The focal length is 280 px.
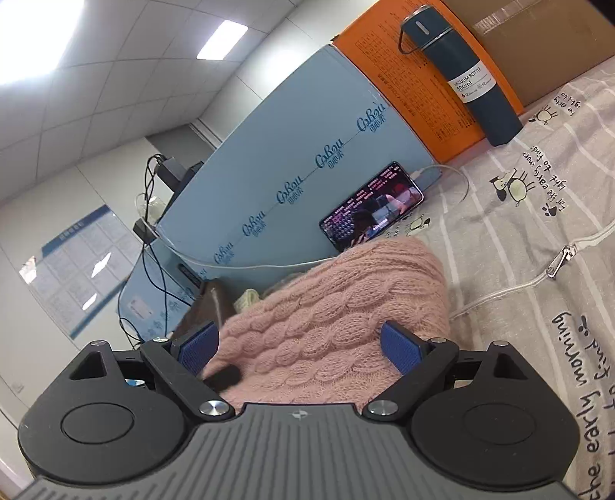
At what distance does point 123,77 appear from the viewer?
1864 mm

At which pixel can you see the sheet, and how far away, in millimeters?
[538,215], 171 millimeters

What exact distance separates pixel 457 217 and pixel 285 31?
4.17m

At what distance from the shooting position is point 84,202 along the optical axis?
87.23 inches

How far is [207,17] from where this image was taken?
1.98 meters

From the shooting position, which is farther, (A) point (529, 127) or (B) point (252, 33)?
(B) point (252, 33)

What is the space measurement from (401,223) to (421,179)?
0.08 meters

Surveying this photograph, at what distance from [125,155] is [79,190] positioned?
0.85m

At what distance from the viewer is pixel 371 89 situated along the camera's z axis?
1.184 feet

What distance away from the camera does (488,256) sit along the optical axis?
198mm

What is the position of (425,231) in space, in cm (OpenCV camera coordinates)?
(13.5, -2.5, 29.3)

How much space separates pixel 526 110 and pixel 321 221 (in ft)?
1.30

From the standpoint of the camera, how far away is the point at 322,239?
0.47 m

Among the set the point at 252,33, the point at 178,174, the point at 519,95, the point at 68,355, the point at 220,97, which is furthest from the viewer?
the point at 220,97

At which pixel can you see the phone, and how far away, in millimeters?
(371, 206), 417 millimeters

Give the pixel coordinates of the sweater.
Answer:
(338, 308)

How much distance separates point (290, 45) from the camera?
3189mm

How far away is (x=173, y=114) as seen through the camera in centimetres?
331.8

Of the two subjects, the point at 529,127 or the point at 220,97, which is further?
the point at 220,97

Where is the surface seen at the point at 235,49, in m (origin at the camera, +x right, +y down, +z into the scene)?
(-0.859, -2.674, 2.973)
